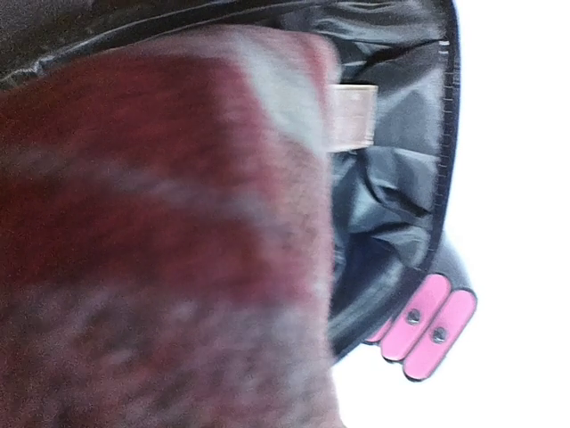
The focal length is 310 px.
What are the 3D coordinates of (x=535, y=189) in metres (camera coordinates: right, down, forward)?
(0.371, -0.029, 0.329)

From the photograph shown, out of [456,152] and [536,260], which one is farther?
[536,260]

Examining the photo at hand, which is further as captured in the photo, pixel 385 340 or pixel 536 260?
pixel 385 340

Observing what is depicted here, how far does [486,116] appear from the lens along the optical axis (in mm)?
345

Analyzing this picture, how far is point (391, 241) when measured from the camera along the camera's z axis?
0.39 m

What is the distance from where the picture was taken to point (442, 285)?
483mm

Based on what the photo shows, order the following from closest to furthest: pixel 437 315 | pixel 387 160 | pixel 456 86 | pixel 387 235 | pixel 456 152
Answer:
pixel 456 86 → pixel 456 152 → pixel 387 160 → pixel 387 235 → pixel 437 315

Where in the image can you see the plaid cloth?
(160, 223)

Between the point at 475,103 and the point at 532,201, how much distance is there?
0.17 m

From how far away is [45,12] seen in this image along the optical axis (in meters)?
0.07

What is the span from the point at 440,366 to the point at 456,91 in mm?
442

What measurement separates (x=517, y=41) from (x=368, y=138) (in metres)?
0.23

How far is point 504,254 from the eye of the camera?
438 mm

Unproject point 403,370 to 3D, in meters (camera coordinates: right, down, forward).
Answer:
(0.223, 0.287, 0.460)

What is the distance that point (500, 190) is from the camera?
38.8cm

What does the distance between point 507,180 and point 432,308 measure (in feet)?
0.83

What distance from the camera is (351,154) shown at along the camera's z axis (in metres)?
0.34

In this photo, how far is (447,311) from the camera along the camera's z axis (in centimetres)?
45.7
